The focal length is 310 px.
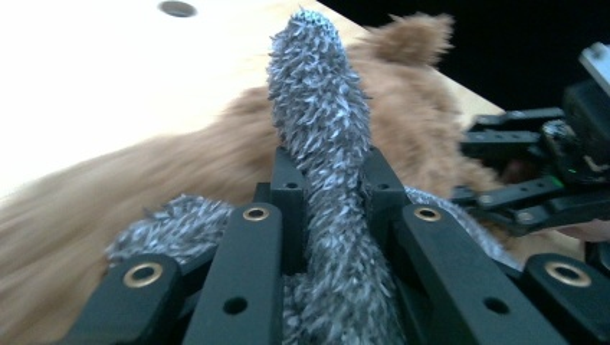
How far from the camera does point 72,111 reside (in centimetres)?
24.1

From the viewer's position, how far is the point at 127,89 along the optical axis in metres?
0.273

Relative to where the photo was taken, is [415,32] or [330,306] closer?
[330,306]

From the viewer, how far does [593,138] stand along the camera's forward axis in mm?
172

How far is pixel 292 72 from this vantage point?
0.107 meters

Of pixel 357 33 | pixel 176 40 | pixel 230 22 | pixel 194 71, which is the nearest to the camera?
pixel 194 71

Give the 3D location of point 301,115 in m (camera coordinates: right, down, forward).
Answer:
(-0.001, -0.019, 0.101)

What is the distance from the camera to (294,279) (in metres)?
0.081

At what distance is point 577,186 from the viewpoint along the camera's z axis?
18.4cm

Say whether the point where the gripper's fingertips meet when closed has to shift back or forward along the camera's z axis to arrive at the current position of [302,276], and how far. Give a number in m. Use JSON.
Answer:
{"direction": "back", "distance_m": 0.028}

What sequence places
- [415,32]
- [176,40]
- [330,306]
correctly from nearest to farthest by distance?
[330,306] < [415,32] < [176,40]

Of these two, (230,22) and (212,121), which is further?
(230,22)

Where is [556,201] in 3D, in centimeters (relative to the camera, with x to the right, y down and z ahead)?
(14.9, 1.7, 18.3)

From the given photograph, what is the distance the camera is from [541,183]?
0.195m

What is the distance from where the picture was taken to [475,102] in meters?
0.442

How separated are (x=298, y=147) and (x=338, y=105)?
0.019 meters

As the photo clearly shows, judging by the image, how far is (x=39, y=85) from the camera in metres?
0.250

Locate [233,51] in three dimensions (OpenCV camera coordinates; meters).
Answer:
(-0.083, -0.142, 0.362)

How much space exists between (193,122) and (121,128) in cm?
5.4

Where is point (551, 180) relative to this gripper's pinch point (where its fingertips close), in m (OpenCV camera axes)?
(0.150, 0.009, 0.086)

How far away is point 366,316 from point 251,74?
0.313m

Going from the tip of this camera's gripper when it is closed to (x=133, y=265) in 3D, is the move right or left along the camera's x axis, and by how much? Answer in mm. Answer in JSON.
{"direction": "left", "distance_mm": 39}

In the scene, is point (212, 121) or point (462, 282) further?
point (212, 121)

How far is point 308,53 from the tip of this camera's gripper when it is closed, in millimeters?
37

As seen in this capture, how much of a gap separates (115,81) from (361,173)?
0.274 metres

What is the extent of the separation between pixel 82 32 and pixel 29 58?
0.205 feet

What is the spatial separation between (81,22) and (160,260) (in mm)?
371
